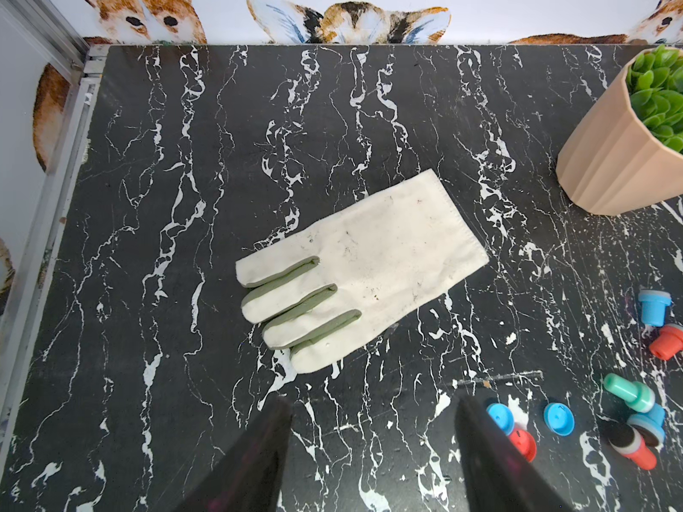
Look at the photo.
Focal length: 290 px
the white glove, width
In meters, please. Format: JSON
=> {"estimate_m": 0.133}
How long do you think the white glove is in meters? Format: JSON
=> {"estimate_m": 0.247}
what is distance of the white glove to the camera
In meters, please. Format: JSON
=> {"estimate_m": 0.314}
